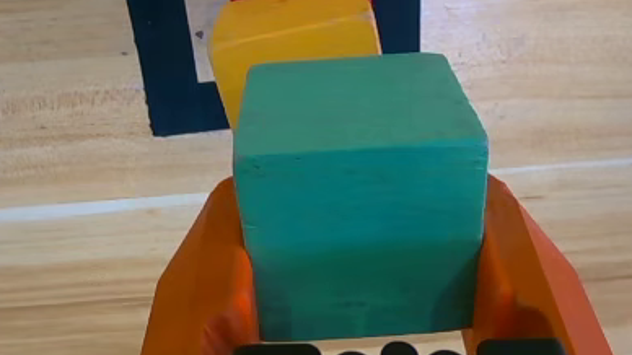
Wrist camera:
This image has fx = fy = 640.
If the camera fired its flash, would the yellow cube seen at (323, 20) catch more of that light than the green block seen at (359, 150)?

no

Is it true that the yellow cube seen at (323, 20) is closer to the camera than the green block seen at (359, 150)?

no

